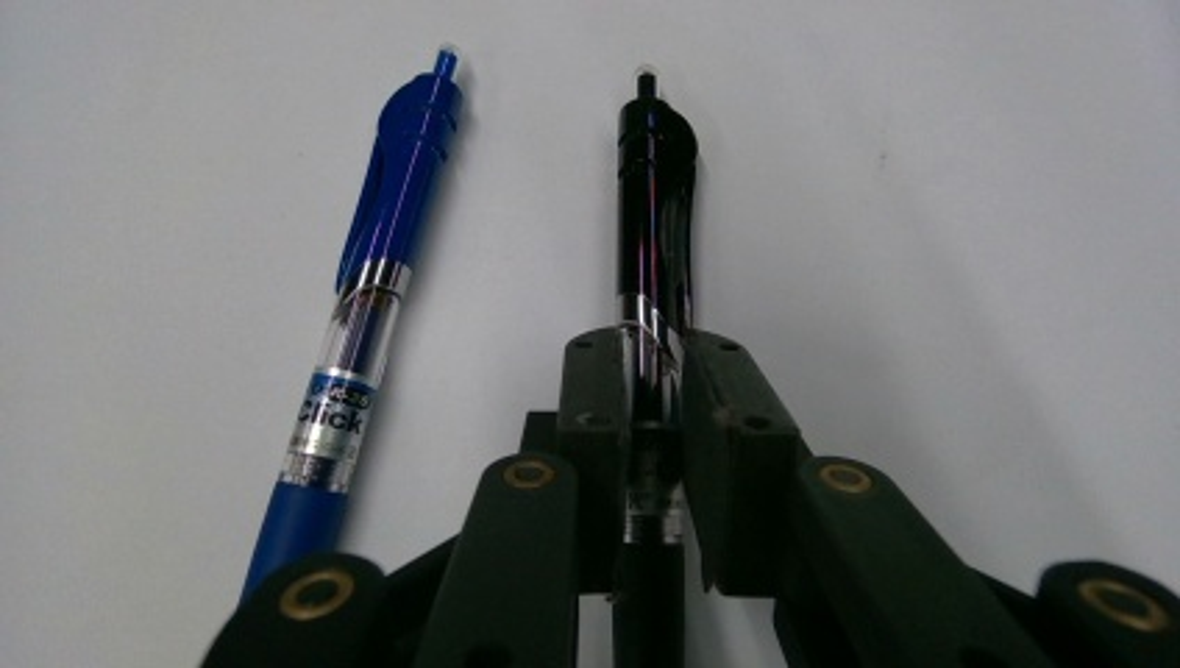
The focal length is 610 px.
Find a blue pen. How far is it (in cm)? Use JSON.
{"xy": [416, 126], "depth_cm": 12.4}
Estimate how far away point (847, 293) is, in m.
0.119
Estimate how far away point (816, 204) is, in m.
0.126
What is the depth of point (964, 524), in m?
0.105
